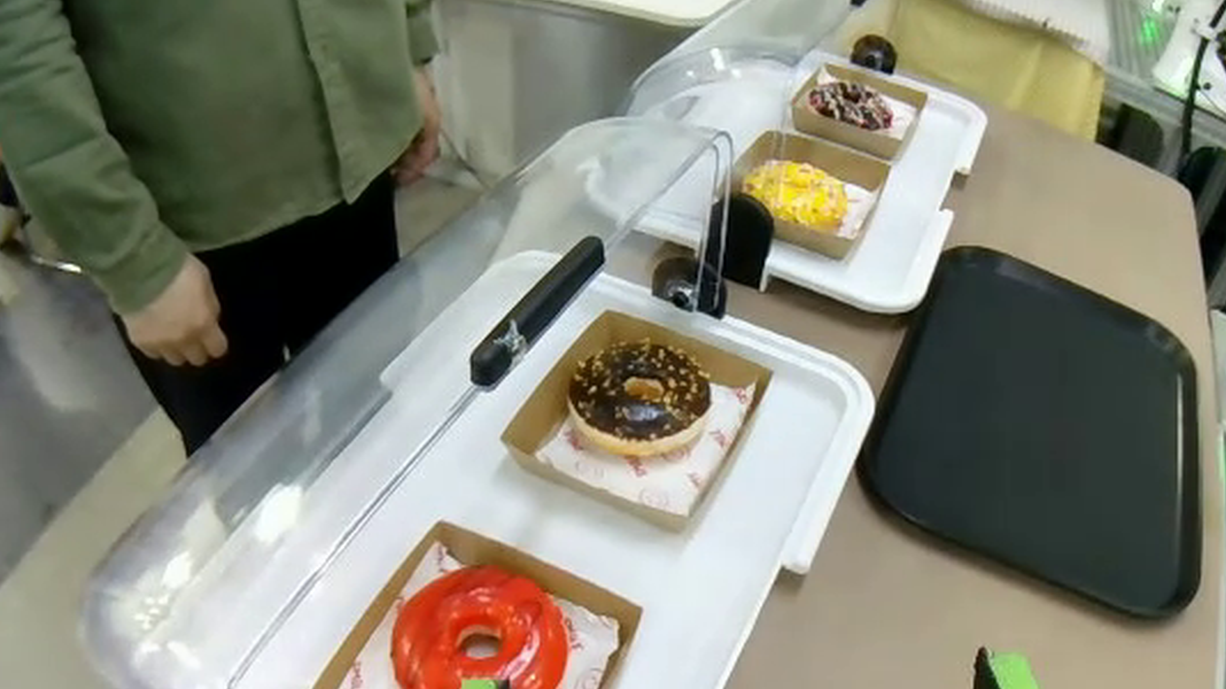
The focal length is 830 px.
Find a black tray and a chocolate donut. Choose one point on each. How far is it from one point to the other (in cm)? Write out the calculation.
Black tray: at (1031, 439), depth ≈ 58.9 cm
Chocolate donut: at (639, 393), depth ≈ 54.1 cm
Difference across the image ≈ 29.3 cm
Depth difference = 58.9 − 54.1 = 4.8 cm
Total distance = √(difference across the image² + depth difference²) = √(29.3² + 4.8²) = 29.7 cm
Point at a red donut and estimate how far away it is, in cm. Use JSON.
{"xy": [485, 600], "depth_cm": 41.5}
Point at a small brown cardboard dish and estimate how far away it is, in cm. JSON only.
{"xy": [540, 416], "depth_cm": 52.3}
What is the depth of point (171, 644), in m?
0.258
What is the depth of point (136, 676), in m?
0.253
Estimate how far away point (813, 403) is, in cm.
58.2
